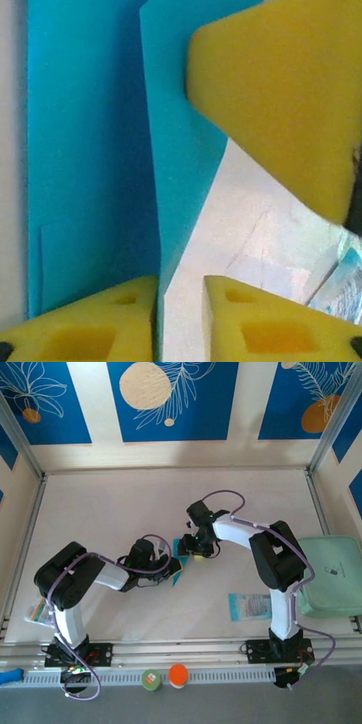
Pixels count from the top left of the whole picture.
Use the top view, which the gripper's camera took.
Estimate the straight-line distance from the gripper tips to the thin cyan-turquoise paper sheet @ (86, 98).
approx 0.05 metres
